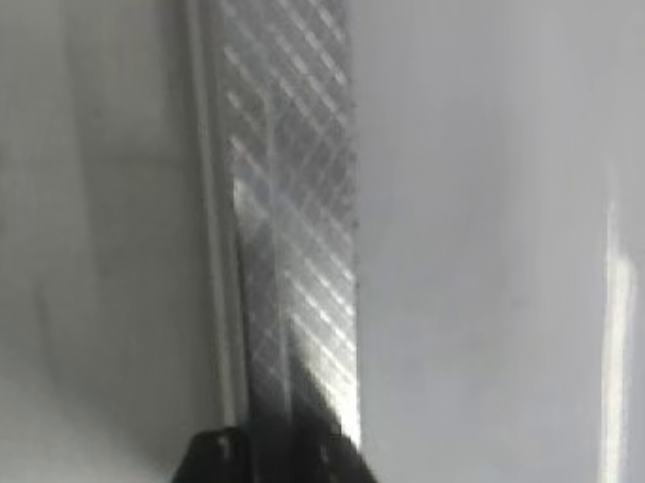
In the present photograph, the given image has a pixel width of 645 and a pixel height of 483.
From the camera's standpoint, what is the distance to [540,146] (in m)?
0.131

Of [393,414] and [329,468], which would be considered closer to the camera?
[329,468]

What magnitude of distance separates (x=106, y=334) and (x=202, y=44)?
0.129 ft

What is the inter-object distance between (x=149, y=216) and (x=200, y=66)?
2.0 centimetres

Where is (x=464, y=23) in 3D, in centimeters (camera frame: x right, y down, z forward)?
(1.8, -2.8, 12.2)

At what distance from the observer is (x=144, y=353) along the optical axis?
0.121 m

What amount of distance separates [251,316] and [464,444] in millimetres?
42

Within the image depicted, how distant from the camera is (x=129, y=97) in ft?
0.371

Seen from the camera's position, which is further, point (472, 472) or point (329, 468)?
point (472, 472)

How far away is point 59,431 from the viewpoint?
11.9cm

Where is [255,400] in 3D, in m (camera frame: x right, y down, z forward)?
(-0.009, 0.021, 0.120)

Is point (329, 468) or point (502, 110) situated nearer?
point (329, 468)

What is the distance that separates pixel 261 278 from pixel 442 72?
36 millimetres

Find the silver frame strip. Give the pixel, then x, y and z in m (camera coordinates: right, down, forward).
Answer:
(298,119), at (-0.003, -0.015, 0.114)

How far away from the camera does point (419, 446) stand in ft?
0.448

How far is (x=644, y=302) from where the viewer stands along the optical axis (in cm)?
14.5

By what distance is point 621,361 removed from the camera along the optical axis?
0.147 meters

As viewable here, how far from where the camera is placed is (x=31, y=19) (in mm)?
107
